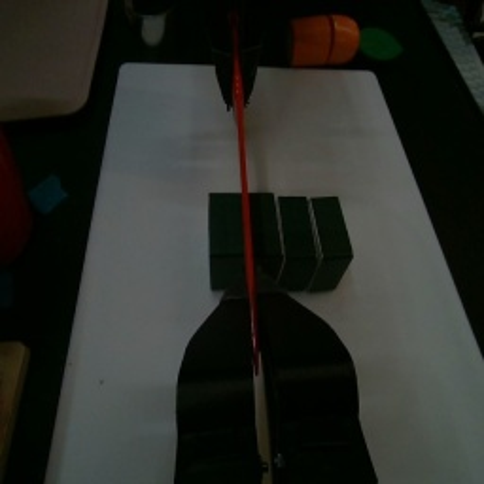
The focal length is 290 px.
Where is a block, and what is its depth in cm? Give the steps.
Pixel: (335, 252)
Edge pixels: (316, 243), (348, 243)
Size in the image = 348 - 316 = 32 px
Real size: about 2.0 cm
Distance from the camera = focal length * real size / size in the image = 290 * 2.0 / 32 = 18.1 cm
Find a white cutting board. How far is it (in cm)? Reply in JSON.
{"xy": [399, 312], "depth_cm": 20.5}
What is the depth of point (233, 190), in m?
0.244
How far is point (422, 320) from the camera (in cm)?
20.4
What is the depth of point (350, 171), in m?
0.260
